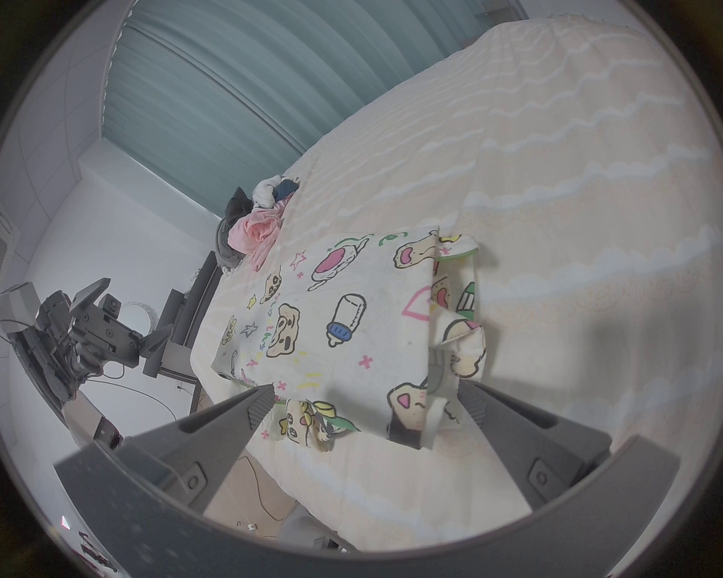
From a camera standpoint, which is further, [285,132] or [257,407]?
[285,132]

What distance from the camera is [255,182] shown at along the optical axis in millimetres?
1671

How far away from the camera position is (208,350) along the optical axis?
0.538 metres

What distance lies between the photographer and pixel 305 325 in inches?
5.56

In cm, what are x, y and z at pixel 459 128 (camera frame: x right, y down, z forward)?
(13.9, -22.8, 20.9)

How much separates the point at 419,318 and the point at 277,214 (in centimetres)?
63.8

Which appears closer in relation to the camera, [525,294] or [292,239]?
[525,294]

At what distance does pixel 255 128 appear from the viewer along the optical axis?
3.862 ft

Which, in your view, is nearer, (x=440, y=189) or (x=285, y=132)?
(x=440, y=189)

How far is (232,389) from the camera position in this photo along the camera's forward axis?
0.297 metres

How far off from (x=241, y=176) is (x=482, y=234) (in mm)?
2250

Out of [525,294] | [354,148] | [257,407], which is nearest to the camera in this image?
[257,407]

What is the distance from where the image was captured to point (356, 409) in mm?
94

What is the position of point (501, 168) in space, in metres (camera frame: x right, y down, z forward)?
(0.132, -0.115, 0.141)

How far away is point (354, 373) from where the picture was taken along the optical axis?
10.2cm

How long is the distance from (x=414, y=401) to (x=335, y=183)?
434 mm

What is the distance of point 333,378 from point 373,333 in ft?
0.121

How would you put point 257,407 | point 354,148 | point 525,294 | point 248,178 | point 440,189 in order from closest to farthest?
point 257,407 < point 525,294 < point 440,189 < point 354,148 < point 248,178

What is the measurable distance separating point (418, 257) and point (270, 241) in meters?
0.472

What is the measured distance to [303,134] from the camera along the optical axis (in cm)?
125.3

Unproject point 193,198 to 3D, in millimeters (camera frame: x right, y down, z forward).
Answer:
(-2106, -1148, 1831)

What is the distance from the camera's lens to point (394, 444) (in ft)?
0.346

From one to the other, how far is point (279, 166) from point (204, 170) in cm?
91.8
